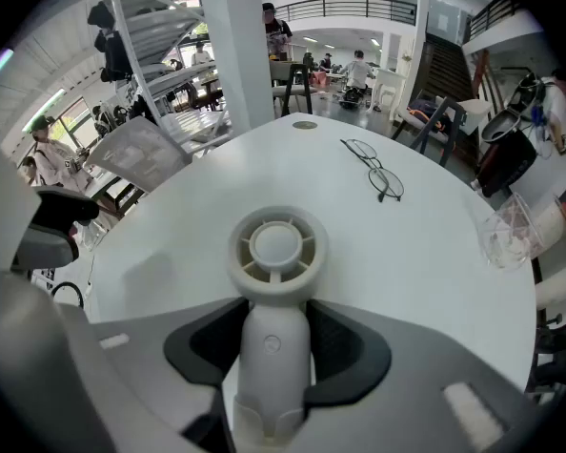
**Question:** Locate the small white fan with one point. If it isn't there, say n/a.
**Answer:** (274, 276)

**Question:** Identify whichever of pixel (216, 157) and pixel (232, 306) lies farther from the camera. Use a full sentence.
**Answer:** Between pixel (216, 157) and pixel (232, 306), the greater distance from the camera belongs to pixel (216, 157).

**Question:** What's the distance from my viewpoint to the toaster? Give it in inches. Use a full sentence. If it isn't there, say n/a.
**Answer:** n/a

